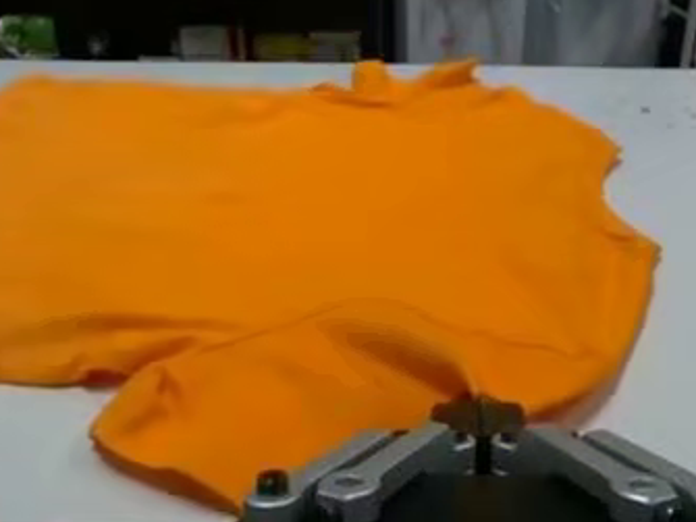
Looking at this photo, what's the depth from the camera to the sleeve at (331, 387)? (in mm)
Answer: 270 millimetres
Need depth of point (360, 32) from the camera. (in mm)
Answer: 1982 millimetres
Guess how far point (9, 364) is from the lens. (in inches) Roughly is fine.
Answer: 12 inches
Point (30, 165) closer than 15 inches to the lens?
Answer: no
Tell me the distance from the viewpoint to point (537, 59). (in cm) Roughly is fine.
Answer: 190 centimetres
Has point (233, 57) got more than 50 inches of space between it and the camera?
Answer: yes
